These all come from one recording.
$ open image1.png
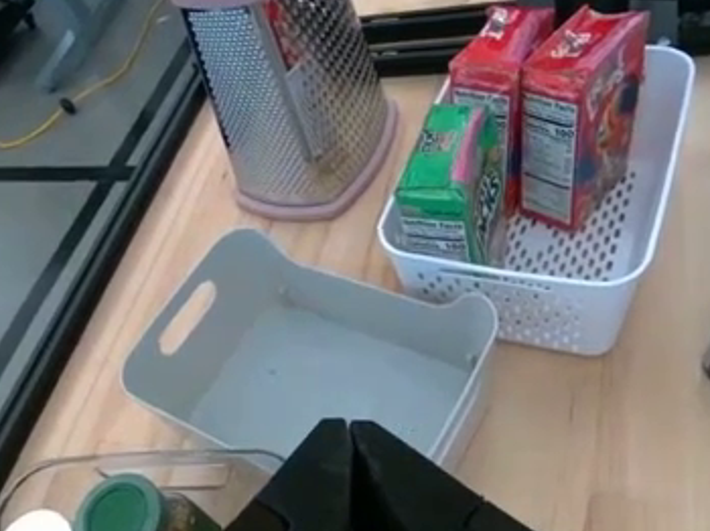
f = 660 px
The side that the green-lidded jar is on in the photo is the left.
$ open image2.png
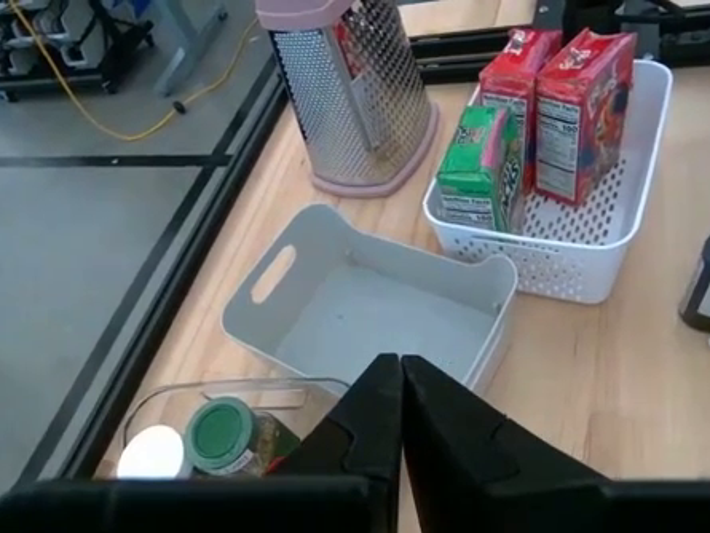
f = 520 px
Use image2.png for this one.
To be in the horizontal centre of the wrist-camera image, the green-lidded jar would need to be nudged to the right.
